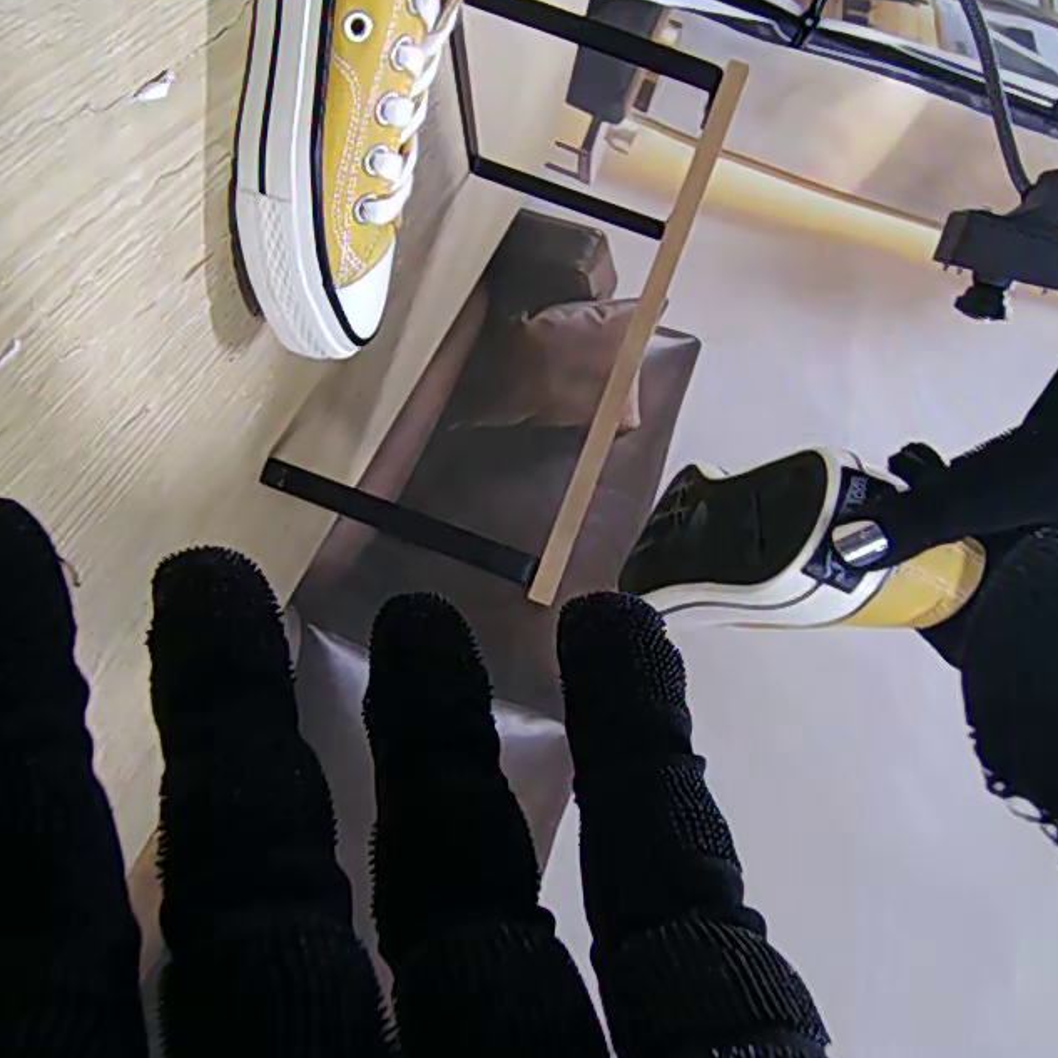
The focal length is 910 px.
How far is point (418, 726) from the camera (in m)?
0.114
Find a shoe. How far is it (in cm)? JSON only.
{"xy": [350, 32], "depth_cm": 30.0}
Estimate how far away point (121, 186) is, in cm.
28.1
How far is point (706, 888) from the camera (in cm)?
10.2
